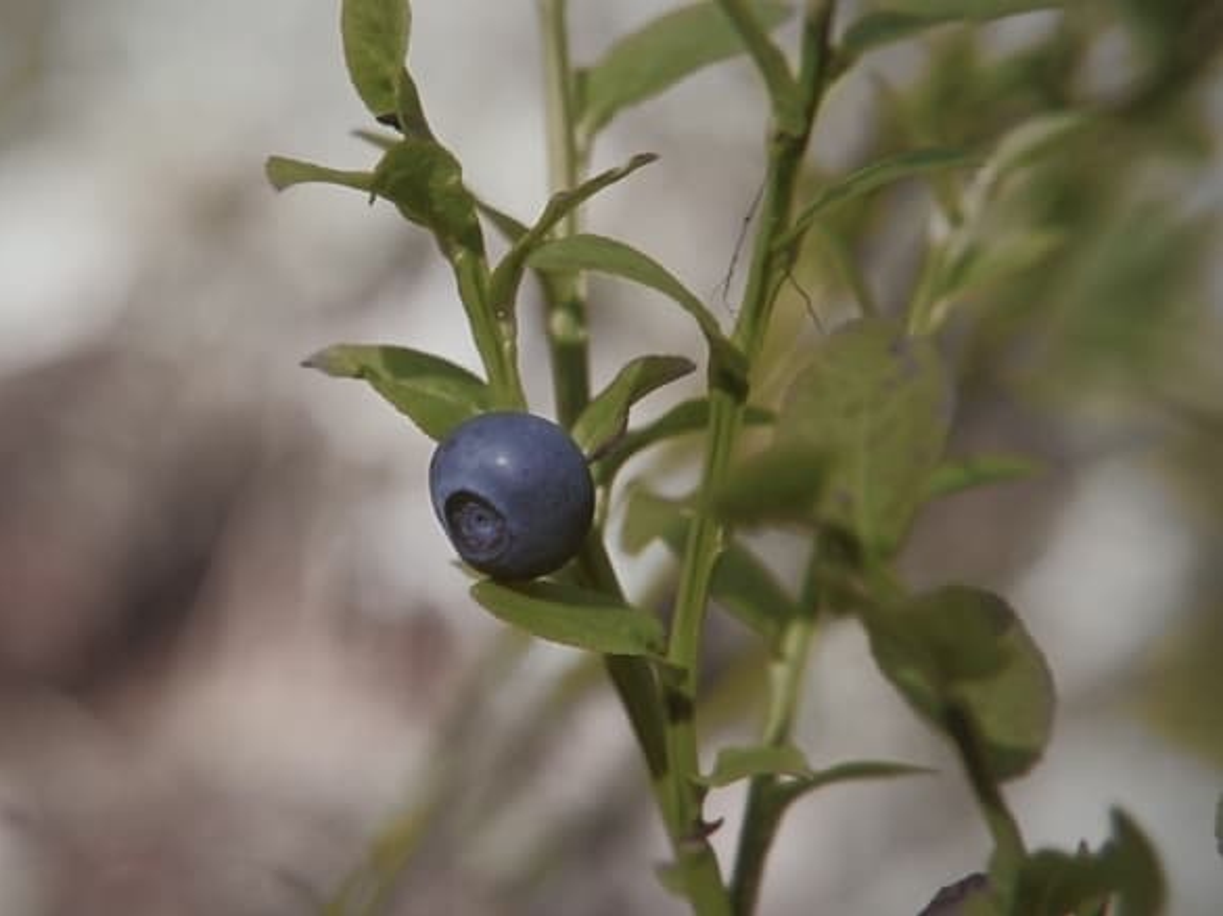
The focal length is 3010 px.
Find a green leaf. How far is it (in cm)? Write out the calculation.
Position in the image: (870, 427)
Edge pixels: (866, 321), (877, 557)
Span in pixels = √((877 − 866)² + (557 − 321)²) = 236 px
Actual span ≈ 1.1 cm
Depth = focal length × actual span / span in pixels = 3010 × 1.1 / 236 = 14.0 cm
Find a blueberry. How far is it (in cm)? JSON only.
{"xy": [513, 494], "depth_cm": 13.3}
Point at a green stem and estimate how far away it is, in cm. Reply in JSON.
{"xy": [987, 802], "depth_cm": 15.6}
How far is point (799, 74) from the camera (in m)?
0.144
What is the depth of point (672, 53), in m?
0.167
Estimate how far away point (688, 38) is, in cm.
16.7
